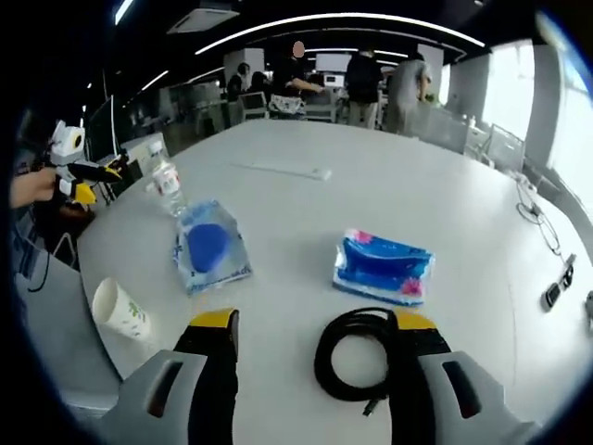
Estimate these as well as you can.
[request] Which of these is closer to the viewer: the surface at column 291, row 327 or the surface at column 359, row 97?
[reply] surface at column 291, row 327
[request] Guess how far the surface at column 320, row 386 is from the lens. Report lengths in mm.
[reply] 157
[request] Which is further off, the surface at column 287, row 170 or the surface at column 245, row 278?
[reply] surface at column 287, row 170
